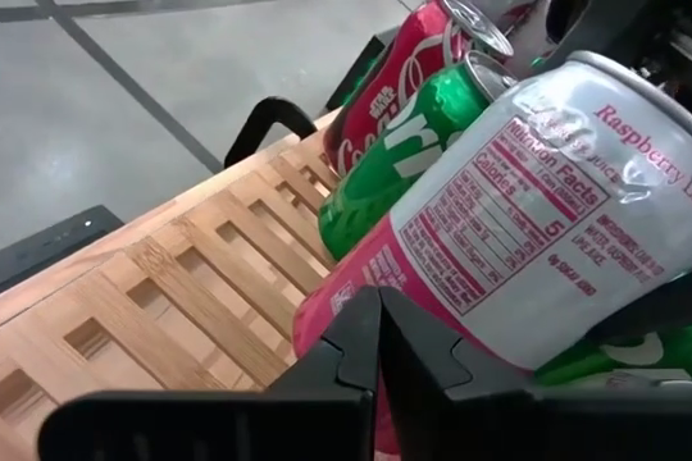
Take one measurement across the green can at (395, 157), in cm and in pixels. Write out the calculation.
Actual size: about 12.6 cm
Edges: (320, 233), (493, 60)
Size in the image = sqrt((493 - 320)^2 + (233 - 60)^2) = 245 px
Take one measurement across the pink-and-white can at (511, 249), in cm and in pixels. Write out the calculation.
Actual size: about 6.7 cm
Edges: (428, 170), (591, 325)
Size in the image = sqrt((591 - 428)^2 + (325 - 170)^2) = 225 px
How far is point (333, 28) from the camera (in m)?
3.053
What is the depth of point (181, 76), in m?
1.802
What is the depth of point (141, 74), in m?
1.673
